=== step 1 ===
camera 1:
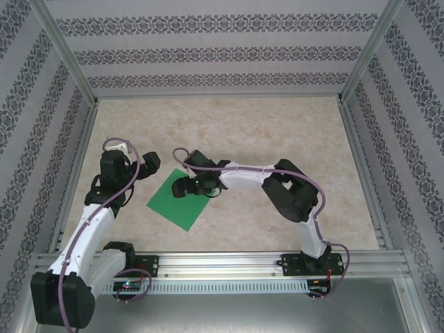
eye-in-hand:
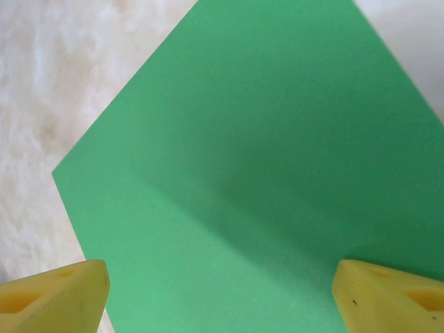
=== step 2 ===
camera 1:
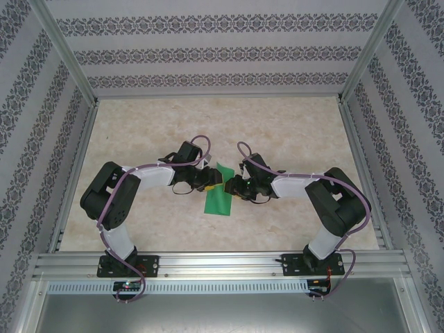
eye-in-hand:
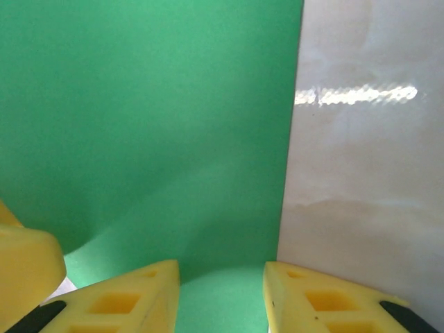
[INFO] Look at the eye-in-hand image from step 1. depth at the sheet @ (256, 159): 0.10 m
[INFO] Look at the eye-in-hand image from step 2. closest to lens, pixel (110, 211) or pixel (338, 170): pixel (338, 170)
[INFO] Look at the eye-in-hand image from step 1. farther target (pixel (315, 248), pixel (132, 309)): pixel (132, 309)
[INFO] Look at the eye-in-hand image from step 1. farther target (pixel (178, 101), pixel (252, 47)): pixel (178, 101)
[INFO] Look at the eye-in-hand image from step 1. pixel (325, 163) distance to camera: 0.09 m
